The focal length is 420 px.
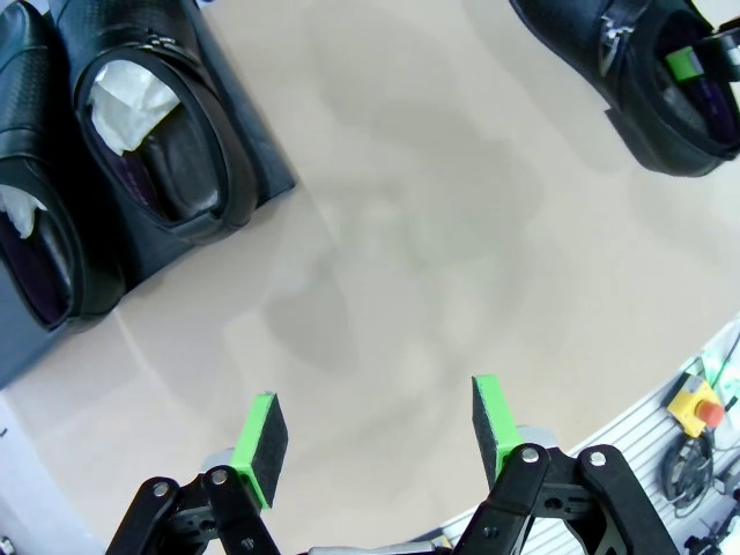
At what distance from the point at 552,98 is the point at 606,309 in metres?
0.222

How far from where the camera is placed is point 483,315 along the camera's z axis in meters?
0.384

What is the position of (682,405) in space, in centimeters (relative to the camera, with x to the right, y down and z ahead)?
(48.5, 18.9, 50.9)

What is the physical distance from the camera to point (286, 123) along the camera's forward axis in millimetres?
354

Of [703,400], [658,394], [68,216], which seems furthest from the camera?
[658,394]

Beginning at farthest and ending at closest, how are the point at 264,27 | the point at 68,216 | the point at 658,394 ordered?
the point at 658,394
the point at 264,27
the point at 68,216

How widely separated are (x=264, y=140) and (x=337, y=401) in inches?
9.50

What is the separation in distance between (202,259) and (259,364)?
11.1 cm

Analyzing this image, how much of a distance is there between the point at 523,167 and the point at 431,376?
21.7cm

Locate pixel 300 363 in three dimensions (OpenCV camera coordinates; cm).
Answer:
(-6.7, 7.3, 38.0)

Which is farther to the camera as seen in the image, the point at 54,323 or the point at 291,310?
the point at 291,310

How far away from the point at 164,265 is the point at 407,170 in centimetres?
22.2

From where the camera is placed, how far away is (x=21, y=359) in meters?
0.300

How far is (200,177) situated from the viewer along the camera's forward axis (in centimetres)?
24.6

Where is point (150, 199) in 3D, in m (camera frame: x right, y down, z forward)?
(-0.138, -0.053, 0.233)

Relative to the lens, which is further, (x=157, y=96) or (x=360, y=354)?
(x=360, y=354)

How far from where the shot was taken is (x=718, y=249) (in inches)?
15.49

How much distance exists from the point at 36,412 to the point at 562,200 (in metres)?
0.631

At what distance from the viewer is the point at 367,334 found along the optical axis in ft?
1.247

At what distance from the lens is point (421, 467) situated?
0.398 meters

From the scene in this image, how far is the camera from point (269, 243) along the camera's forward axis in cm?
36.5

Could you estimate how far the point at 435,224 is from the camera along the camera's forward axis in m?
0.372

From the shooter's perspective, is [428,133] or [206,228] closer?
[206,228]
